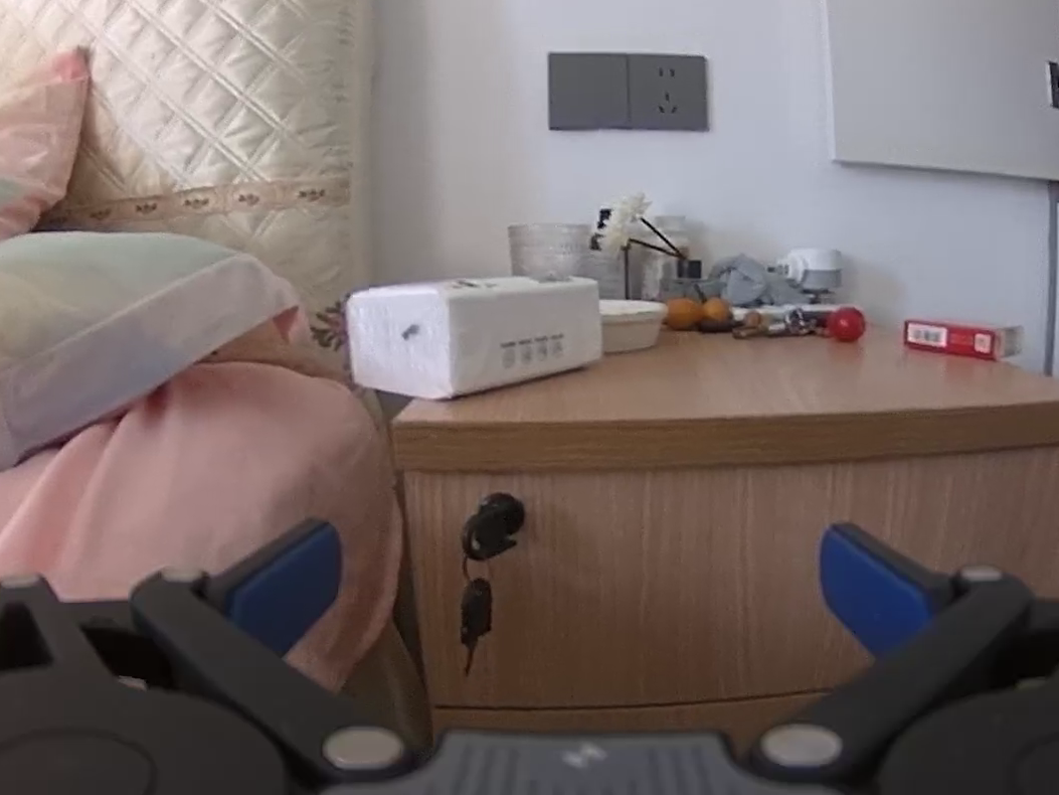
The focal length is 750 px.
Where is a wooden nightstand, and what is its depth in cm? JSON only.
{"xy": [681, 477], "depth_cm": 35.4}
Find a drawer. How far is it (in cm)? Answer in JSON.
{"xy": [642, 587], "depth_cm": 36.4}
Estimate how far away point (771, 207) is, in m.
0.78
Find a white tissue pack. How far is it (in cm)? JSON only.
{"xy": [446, 336], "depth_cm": 37.1}
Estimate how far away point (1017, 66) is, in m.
0.75
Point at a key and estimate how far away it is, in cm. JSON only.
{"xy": [480, 596], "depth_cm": 33.2}
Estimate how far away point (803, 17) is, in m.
0.75
